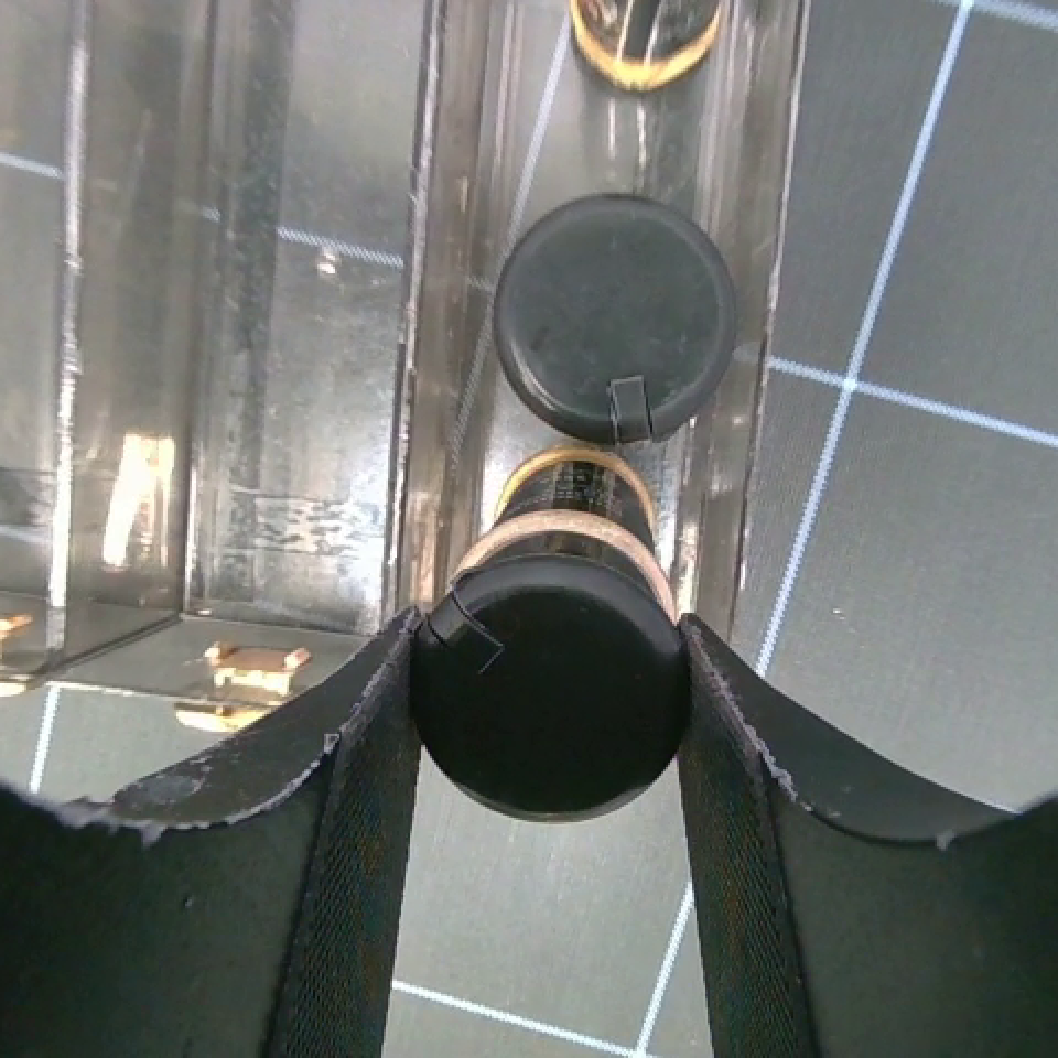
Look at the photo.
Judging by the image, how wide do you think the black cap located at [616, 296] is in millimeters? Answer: 39 millimeters
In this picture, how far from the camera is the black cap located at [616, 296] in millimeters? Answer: 140 millimeters
